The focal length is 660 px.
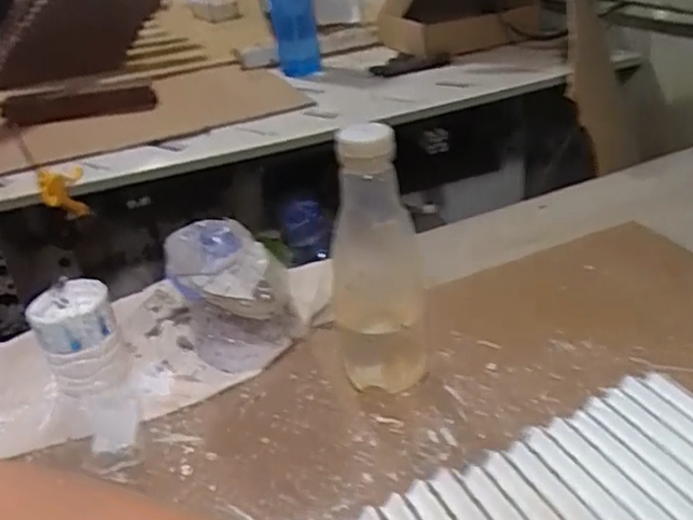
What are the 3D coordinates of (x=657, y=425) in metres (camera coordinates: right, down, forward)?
(0.215, 0.114, 0.446)

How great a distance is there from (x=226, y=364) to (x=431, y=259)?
27.3 centimetres

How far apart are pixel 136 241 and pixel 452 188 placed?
0.861 m

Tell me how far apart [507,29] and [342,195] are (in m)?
1.276

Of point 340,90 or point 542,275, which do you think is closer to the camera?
point 542,275

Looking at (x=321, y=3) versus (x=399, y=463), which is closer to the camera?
(x=399, y=463)

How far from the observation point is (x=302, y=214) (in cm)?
161.1

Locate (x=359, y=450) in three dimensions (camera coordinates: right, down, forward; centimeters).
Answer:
(1.0, 14.9, 51.8)

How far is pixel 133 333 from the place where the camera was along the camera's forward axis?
699 mm

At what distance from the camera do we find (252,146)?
1.295m

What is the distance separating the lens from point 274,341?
2.120 feet

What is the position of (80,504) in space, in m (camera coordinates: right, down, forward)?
(-0.116, 0.107, 0.295)

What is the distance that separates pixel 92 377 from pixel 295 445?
0.213 m

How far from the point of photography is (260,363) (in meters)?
0.627

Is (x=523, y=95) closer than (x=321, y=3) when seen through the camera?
Yes

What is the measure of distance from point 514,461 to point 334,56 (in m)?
2.012

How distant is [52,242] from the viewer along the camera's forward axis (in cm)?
156.6

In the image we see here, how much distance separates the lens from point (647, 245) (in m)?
0.717

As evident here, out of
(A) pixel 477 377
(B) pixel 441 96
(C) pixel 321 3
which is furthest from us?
(C) pixel 321 3

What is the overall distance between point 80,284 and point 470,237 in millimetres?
427

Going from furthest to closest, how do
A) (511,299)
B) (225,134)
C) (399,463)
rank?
(225,134) > (511,299) > (399,463)

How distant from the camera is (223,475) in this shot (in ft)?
1.683

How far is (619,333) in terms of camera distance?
1.921 feet
